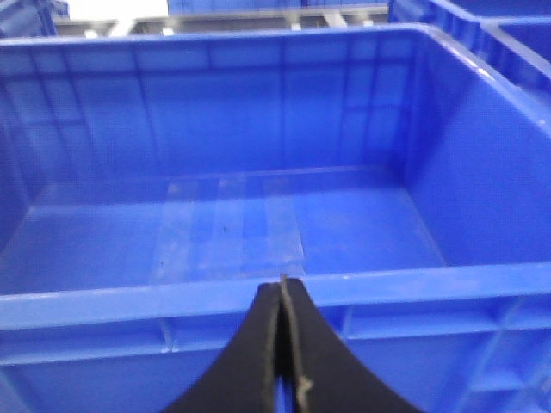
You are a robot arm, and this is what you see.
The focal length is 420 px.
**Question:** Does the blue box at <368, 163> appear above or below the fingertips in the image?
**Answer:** The blue box at <368, 163> appears above the fingertips in the image.

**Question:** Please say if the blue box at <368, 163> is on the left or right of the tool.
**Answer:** Horizontally, the blue box at <368, 163> is offset from the gripper to the right.

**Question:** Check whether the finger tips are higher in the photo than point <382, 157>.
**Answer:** No.

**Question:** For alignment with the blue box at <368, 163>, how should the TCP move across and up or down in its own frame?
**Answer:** In the tool frame, pointing the fingers straight at the blue box at <368, 163> calls for a shift of 10.2 cm to the right and 5.7 cm down.

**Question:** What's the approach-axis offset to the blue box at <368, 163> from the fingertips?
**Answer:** Moving straight along its axis, the tool tip reaches the level of the blue box at <368, 163> after 34.6 cm.

